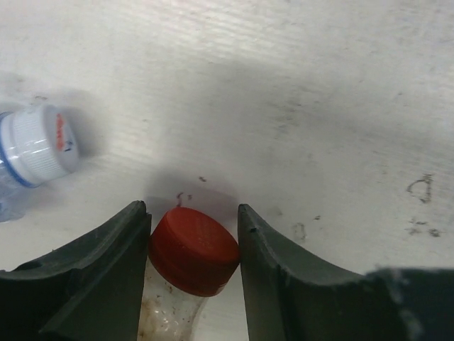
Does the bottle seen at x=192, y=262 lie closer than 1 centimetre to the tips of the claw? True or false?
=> false
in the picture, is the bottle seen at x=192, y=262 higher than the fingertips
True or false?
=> false
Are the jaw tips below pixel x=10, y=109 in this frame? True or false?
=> true
